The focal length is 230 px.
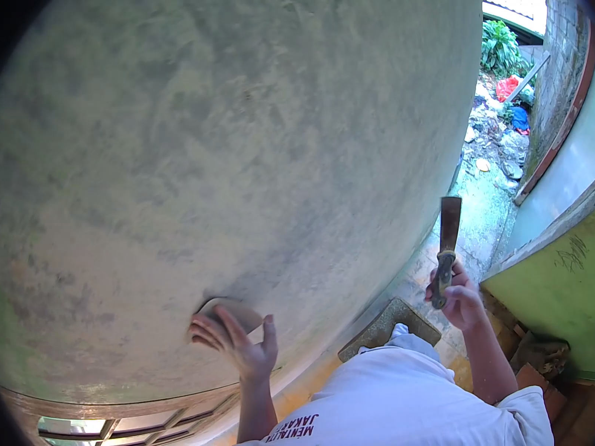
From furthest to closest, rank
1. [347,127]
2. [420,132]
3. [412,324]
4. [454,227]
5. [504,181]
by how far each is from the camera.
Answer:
[504,181]
[412,324]
[420,132]
[454,227]
[347,127]

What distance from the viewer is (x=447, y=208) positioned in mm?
277

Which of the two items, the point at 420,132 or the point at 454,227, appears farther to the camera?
the point at 420,132

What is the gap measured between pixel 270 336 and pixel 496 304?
6.112ft

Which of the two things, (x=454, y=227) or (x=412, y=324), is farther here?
(x=412, y=324)

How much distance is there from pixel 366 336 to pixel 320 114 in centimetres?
133.5

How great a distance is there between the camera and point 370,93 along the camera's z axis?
9.23 inches

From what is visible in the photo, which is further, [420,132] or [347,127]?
[420,132]

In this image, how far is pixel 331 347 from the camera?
155.2 centimetres

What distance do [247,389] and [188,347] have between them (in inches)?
4.90

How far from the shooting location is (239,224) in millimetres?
225

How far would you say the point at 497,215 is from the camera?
142.1 centimetres

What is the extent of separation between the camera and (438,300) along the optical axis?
31.0 cm

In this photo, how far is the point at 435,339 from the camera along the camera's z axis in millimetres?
1071

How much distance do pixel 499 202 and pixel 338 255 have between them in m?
1.983

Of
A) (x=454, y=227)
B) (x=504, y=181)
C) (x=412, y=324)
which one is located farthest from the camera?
(x=504, y=181)

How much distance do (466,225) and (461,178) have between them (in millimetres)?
488

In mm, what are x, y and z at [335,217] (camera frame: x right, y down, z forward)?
(60, -8, 359)

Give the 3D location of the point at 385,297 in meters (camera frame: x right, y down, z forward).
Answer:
(0.665, 0.561, 1.576)

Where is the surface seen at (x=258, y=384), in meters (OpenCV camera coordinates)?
(-0.067, 0.261, 0.301)

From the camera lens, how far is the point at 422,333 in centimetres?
113.1

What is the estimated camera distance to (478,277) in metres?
1.326

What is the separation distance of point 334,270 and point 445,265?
0.258 metres
